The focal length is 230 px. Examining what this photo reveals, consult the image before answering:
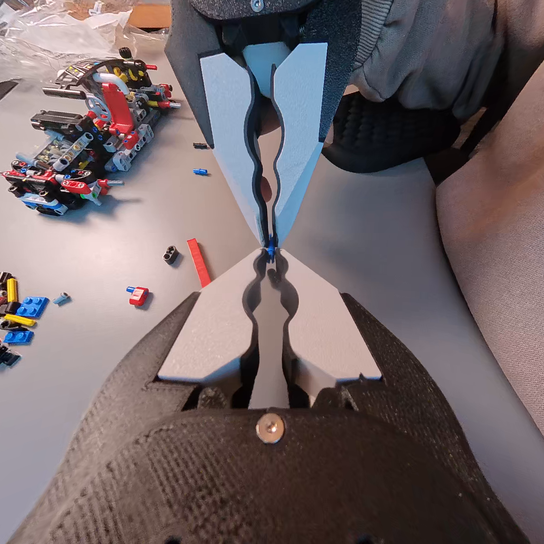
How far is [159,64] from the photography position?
15.20 inches

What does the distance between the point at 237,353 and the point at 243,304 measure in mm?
23

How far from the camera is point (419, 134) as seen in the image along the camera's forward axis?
257 millimetres

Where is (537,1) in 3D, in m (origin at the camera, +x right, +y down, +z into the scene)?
(0.212, -0.216, 0.182)

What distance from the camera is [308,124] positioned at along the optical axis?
11.7cm

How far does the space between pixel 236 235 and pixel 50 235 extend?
0.179 metres

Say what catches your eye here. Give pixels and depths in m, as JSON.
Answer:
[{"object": "part-built car", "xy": [88, 132], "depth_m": 0.229}]

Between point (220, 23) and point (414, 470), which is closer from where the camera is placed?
point (414, 470)

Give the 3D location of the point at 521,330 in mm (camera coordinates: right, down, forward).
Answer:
(156, 37, 143)

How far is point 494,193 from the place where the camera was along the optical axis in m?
0.177

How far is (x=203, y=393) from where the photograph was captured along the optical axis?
0.197 feet

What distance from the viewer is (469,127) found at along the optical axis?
0.497m

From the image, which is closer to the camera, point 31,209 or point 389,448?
point 389,448

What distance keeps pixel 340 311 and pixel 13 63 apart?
1.699ft

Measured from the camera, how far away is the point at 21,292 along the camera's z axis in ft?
0.625

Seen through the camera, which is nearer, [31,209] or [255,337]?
[255,337]

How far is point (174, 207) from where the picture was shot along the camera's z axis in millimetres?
235

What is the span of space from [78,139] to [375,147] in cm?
30.8
